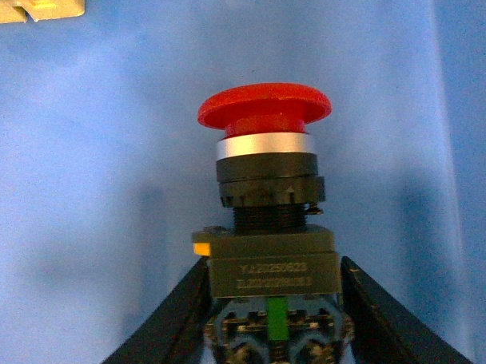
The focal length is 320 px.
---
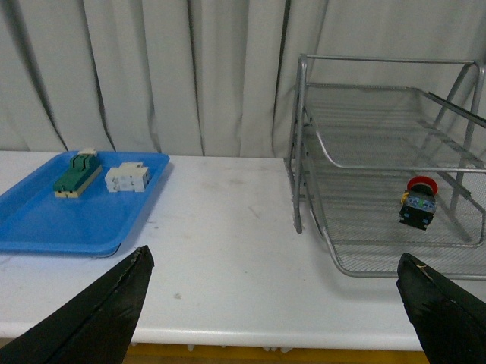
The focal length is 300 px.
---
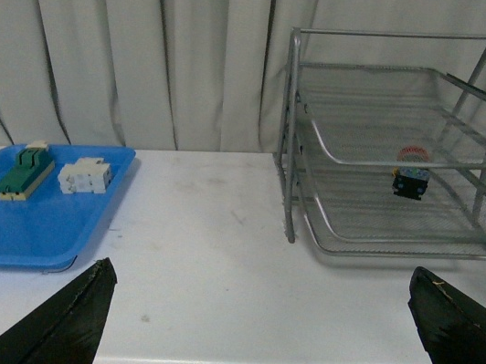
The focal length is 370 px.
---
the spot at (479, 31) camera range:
63.0 centimeters
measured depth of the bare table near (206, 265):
46.6 centimeters
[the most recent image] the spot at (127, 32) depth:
60.5 centimeters
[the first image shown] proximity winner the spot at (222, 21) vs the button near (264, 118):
the button near (264, 118)
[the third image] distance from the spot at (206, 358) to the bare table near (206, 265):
13.2 centimeters
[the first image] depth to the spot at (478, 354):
10.1 centimeters
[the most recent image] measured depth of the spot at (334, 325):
39.6 centimeters
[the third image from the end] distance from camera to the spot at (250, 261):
7.5 centimeters
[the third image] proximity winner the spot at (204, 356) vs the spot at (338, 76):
the spot at (204, 356)
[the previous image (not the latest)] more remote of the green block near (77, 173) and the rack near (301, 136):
the green block
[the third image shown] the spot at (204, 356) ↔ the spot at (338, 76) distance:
52.0 centimeters
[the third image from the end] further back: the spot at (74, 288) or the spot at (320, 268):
the spot at (74, 288)
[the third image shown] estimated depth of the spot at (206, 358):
35.3 centimeters
